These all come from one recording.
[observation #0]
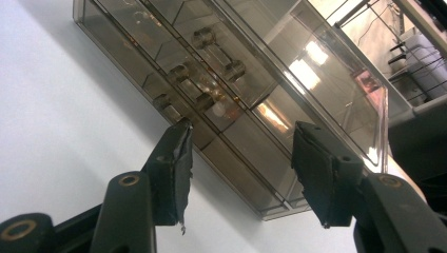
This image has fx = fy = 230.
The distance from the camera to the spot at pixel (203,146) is 7.4 inches.
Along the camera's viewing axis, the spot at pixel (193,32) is 5.4 inches out.
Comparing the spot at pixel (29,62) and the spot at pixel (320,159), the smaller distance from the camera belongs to the spot at pixel (320,159).
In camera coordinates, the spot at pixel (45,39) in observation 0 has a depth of 6.8 inches.
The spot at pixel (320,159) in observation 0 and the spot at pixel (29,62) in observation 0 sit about 7.7 inches from each other.
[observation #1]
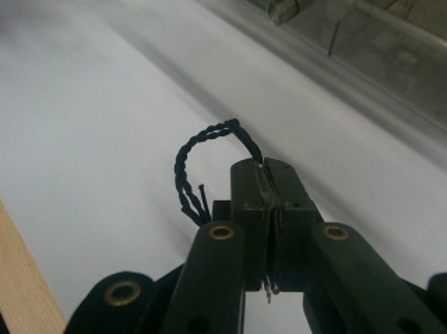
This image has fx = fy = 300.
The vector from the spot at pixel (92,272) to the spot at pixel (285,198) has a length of 5.0 inches.
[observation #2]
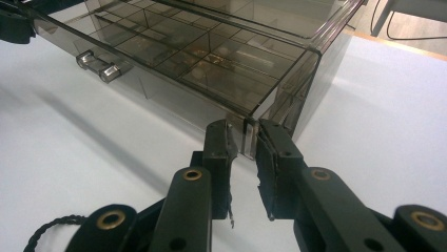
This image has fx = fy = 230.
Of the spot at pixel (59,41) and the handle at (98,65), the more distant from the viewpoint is the spot at pixel (59,41).
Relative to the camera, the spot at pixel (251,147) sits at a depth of 3.7 inches.
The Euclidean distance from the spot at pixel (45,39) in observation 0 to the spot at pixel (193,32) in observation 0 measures 4.8 inches.
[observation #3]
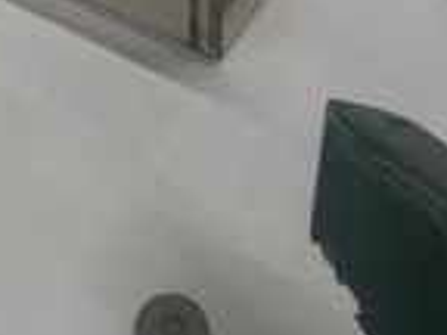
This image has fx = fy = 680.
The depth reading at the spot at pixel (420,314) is 3.2 inches.
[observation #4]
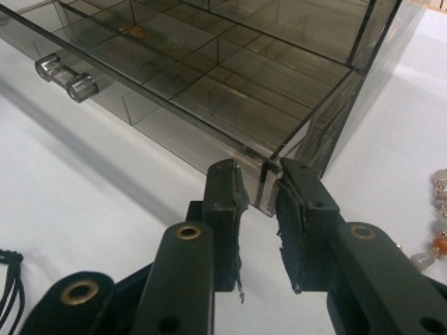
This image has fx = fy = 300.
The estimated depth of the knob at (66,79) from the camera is 6.0 inches.
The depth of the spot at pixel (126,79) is 5.0 inches.
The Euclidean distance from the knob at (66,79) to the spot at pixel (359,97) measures 5.4 inches.
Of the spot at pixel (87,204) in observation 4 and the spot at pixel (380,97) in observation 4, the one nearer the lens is the spot at pixel (87,204) in observation 4.
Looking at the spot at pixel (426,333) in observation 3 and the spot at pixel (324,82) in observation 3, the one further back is the spot at pixel (324,82) in observation 3.
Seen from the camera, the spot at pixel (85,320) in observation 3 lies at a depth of 5.2 inches.
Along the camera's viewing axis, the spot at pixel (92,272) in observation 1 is 6.4 inches out.
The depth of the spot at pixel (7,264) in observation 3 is 5.3 inches.
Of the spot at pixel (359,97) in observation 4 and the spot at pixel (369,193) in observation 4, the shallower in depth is the spot at pixel (359,97) in observation 4.
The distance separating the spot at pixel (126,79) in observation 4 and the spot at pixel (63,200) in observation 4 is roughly 3.3 inches.
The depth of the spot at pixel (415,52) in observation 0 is 100.7 inches.
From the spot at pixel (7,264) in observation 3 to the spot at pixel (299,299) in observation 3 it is 2.3 inches.
